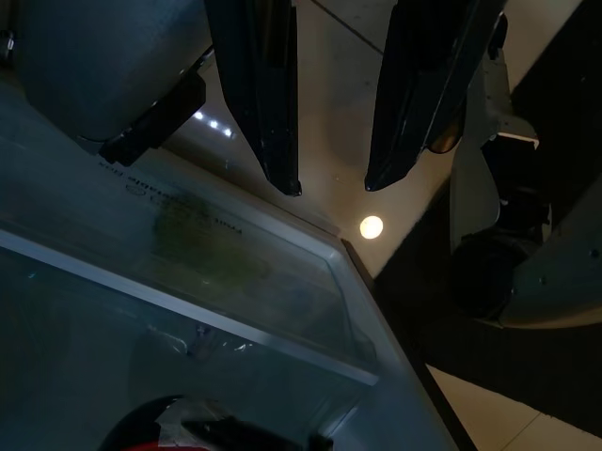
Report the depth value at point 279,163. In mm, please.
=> 92 mm
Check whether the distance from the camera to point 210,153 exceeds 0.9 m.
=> no
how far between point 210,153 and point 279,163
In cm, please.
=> 57.0 cm
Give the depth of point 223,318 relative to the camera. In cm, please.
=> 33.5 cm
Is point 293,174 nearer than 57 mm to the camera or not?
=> no
